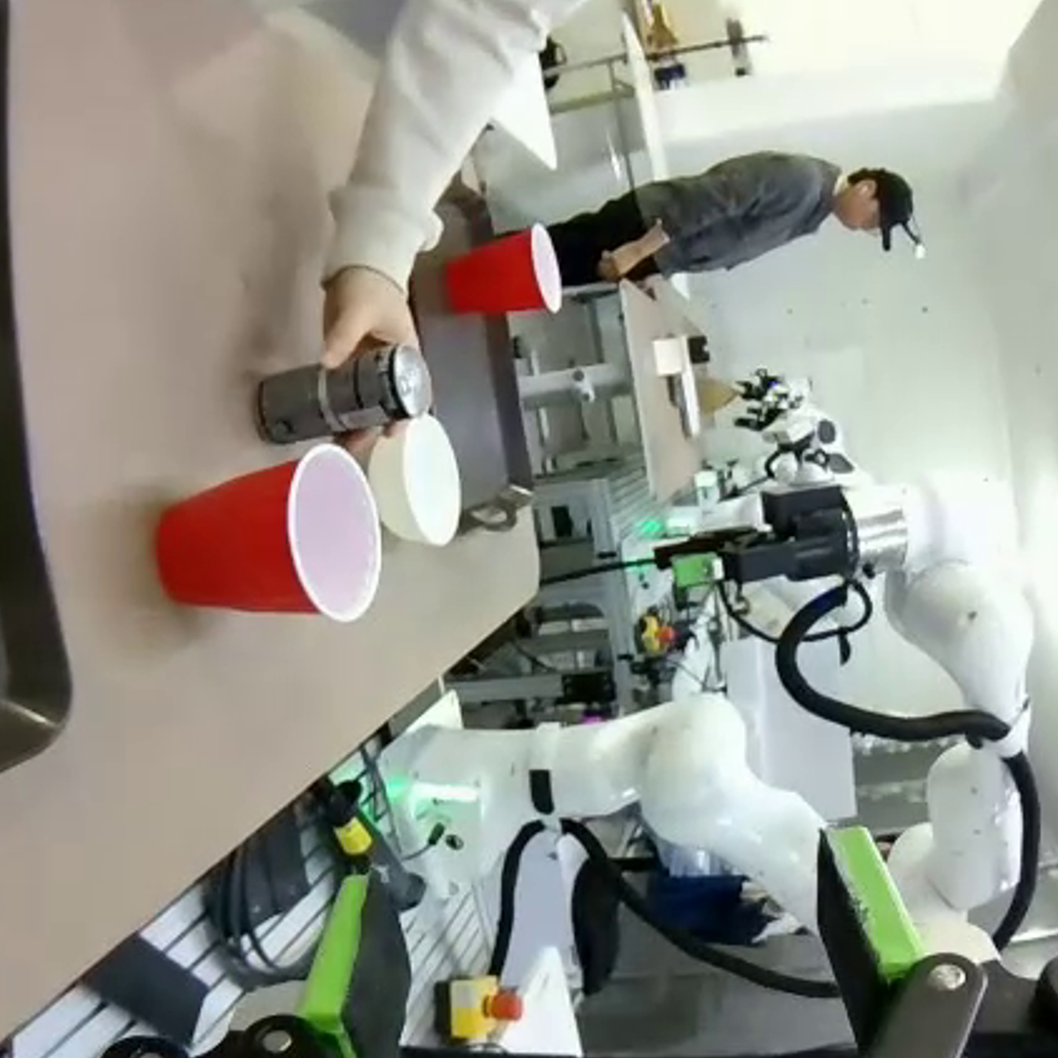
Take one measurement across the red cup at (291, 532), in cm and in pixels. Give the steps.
Physical span ~ 13.4 cm
Edges: (156, 532), (379, 532)
Apparent span = 379 - 156 = 223 px
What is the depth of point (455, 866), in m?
1.062
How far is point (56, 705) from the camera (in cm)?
37.7
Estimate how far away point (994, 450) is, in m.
4.808
